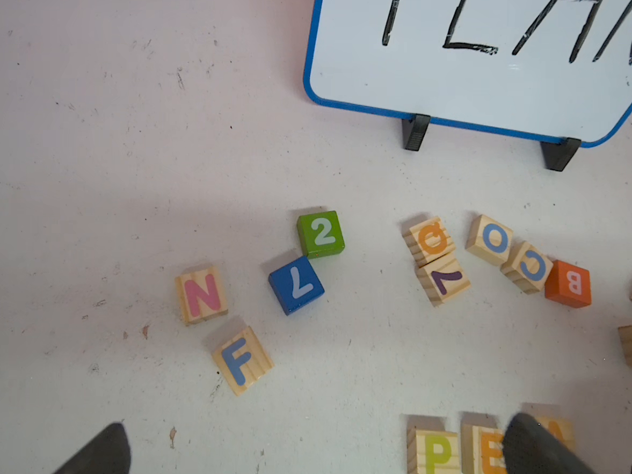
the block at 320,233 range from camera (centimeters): 26.8
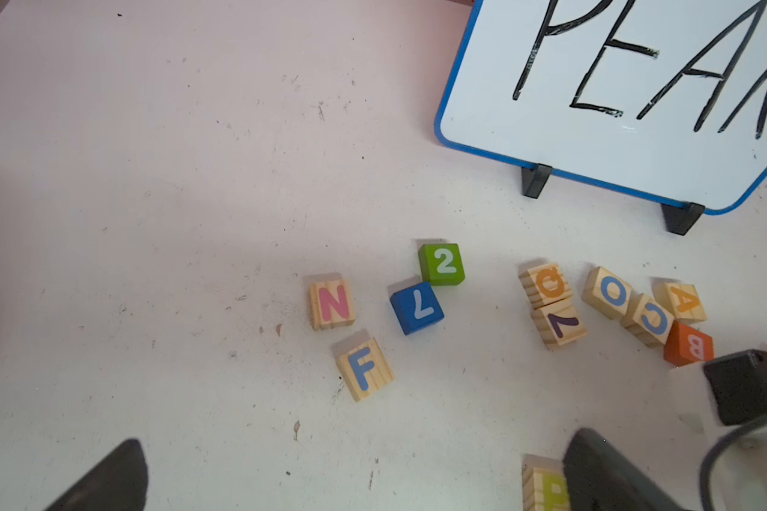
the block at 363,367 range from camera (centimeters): 27.3
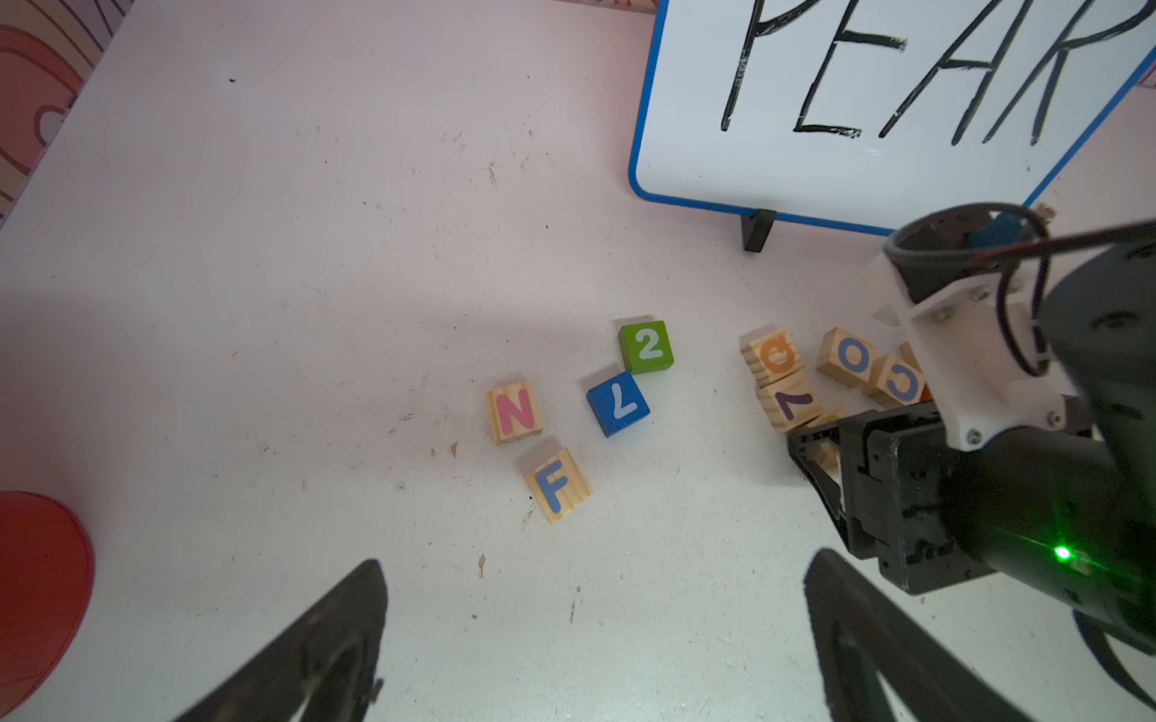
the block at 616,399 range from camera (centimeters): 25.1
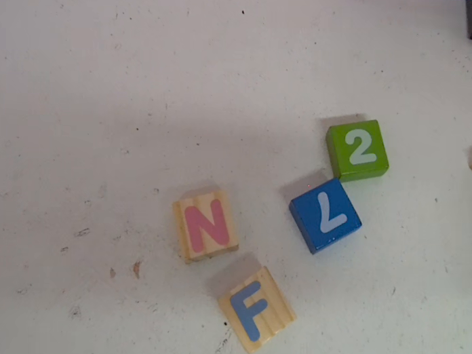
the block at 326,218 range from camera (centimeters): 24.6
